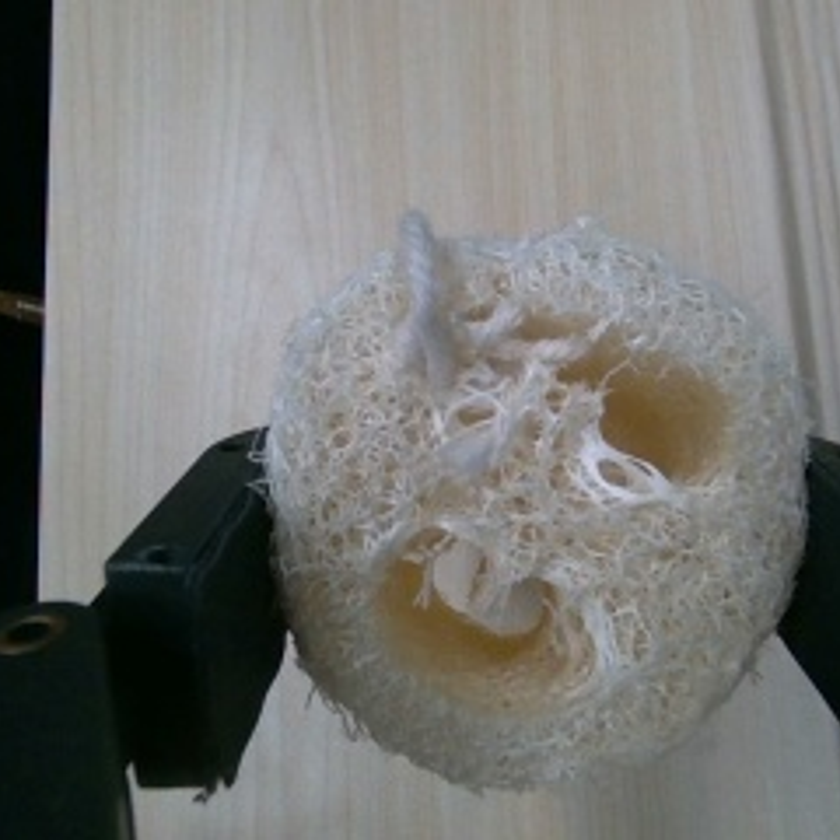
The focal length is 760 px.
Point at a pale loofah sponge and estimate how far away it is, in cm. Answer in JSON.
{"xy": [533, 446], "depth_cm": 7.8}
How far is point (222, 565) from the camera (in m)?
0.072
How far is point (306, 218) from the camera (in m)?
0.215
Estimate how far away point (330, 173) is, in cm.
21.6
